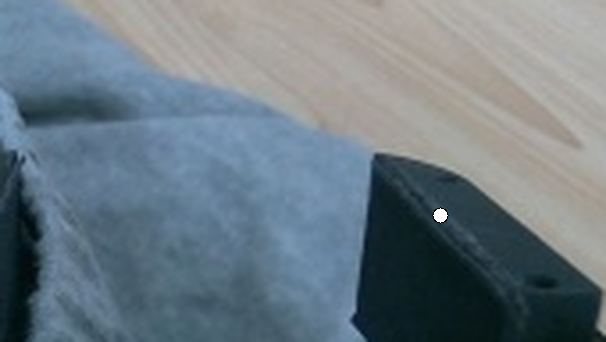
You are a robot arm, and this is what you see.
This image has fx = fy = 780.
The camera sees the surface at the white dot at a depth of 90 mm.
